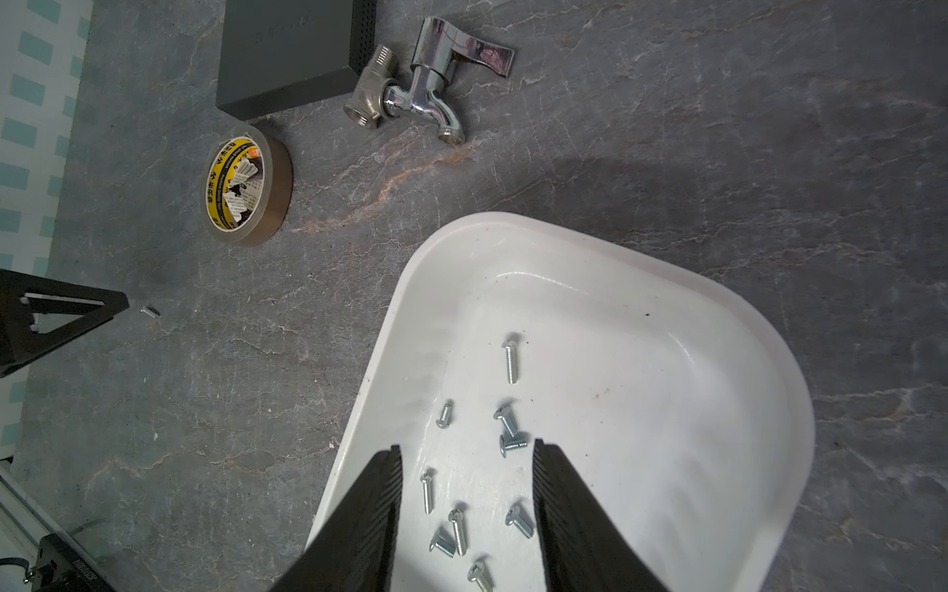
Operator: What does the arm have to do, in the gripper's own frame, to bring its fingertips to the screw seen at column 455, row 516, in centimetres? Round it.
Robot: Left 1 centimetre; down 12 centimetres; forward 6 centimetres
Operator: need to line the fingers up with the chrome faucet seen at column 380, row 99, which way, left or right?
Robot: Left
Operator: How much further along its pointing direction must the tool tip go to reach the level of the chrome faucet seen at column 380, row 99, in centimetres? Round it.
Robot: 20 centimetres
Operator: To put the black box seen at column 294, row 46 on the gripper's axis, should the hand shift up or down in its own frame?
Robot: Up
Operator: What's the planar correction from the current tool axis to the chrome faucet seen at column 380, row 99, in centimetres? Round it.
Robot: Left 6 centimetres; up 9 centimetres
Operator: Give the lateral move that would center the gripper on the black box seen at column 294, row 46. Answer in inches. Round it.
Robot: Left 6 inches
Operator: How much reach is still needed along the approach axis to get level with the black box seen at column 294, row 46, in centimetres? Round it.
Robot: 27 centimetres
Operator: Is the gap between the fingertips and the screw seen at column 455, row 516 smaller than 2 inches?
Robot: No
